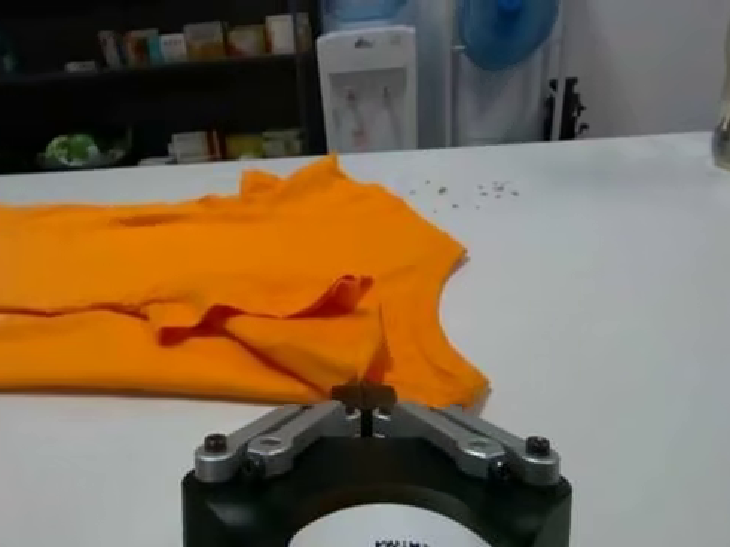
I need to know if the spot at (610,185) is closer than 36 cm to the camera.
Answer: no
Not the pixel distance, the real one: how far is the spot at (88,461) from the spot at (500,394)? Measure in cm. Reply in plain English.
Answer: The distance from the spot at (88,461) to the spot at (500,394) is 20.7 cm.
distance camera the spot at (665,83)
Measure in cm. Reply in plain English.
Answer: Relative to the camera, the spot at (665,83) sits at a depth of 175.9 cm.
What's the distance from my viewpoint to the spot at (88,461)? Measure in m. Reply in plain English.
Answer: Looking through the camera, the spot at (88,461) is about 0.228 m away.
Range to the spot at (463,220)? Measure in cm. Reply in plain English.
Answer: The spot at (463,220) appears at a camera distance of 43.6 cm.
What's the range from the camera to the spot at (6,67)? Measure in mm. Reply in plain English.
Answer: Seen from the camera, the spot at (6,67) lies at a depth of 1751 mm.
